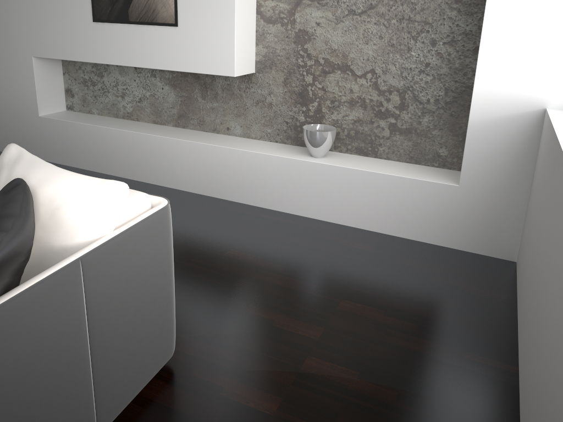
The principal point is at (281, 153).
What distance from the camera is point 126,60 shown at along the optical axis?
3482mm

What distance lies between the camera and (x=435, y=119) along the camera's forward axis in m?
2.96

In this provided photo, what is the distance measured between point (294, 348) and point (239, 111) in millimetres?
1948

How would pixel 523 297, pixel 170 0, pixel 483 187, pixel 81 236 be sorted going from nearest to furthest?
pixel 81 236 < pixel 523 297 < pixel 483 187 < pixel 170 0

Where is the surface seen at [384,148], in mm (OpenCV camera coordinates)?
(668, -28, 3135)

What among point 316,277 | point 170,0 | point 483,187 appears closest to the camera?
point 316,277

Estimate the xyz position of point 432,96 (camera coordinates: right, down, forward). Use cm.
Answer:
(92, -34, 293)

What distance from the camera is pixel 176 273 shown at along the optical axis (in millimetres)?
2458

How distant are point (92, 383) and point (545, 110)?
2.33m

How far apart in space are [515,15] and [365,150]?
3.94 feet

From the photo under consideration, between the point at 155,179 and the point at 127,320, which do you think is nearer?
the point at 127,320

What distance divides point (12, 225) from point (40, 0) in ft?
10.1

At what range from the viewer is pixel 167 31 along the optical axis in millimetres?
3271

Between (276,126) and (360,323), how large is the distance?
1652 millimetres

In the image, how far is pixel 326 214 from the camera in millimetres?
3111

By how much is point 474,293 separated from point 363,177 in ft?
2.98

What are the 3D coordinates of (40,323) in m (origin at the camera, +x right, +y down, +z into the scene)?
(-0.58, 0.41, 1.17)

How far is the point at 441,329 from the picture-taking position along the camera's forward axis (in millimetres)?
2094

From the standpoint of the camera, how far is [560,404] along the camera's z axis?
3.57 ft

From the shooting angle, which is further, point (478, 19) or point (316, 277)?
point (478, 19)

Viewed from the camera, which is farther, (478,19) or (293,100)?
(293,100)

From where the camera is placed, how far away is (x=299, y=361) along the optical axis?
1875mm

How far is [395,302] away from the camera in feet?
7.47
